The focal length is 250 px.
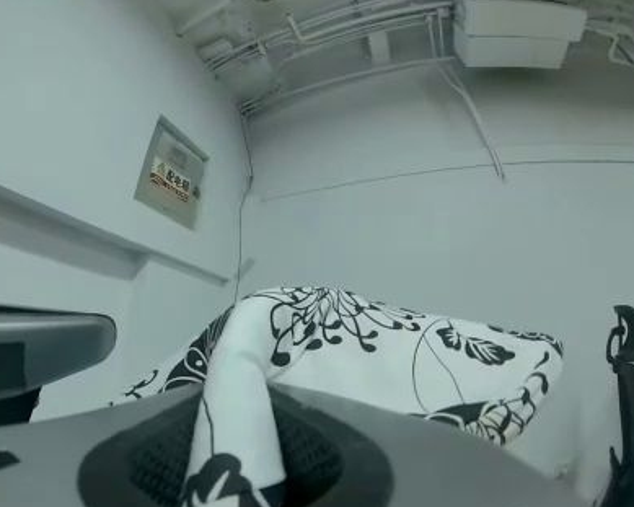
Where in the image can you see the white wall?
(566, 242)

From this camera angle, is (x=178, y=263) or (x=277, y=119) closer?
(x=178, y=263)

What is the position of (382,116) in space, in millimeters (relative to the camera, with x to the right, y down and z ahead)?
(405, -779, 1379)

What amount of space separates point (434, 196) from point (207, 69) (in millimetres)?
1437

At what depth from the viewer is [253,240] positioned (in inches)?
55.43

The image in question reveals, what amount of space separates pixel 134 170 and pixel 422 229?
4.179ft

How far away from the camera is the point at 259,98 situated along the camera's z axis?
148.3cm

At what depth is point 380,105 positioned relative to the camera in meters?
1.396

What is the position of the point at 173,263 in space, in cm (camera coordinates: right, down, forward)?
(-62.3, 4.0, 95.7)

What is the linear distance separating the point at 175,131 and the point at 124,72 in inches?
13.72

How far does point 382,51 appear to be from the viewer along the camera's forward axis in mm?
1313

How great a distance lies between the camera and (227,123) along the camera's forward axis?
4.484ft

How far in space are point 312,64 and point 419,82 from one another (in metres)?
0.662

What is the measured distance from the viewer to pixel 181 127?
98.6 cm

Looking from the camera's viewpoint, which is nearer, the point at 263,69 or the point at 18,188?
the point at 18,188

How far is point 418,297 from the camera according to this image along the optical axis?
113.3cm

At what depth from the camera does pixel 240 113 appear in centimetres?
152.1

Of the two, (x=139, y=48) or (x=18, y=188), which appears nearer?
(x=18, y=188)
